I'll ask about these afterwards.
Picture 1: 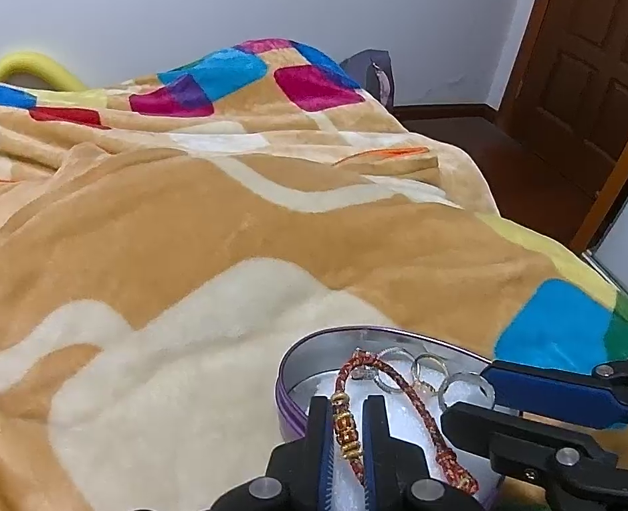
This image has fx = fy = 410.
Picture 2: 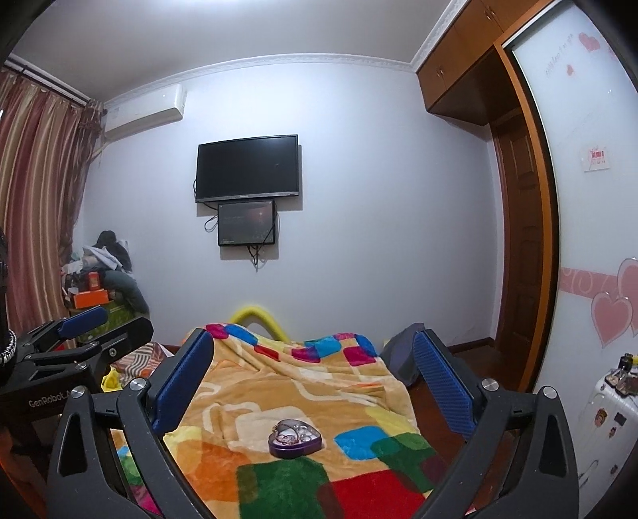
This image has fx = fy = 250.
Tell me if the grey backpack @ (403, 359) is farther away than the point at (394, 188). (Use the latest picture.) no
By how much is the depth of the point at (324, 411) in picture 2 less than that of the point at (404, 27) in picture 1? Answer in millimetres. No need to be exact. 947 mm
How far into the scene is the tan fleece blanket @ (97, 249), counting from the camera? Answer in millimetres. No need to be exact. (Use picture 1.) 204 mm
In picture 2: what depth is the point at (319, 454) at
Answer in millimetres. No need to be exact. 365 mm
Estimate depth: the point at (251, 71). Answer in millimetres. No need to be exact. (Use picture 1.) 578 mm
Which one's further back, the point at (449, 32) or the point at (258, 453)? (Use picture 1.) the point at (449, 32)
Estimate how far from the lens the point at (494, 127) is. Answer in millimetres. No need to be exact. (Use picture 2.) 1470 mm
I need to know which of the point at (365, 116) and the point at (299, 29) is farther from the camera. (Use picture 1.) the point at (299, 29)
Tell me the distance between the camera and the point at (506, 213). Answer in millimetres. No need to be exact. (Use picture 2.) 1559 mm
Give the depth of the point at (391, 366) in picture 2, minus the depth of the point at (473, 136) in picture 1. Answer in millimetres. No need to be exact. -373 mm
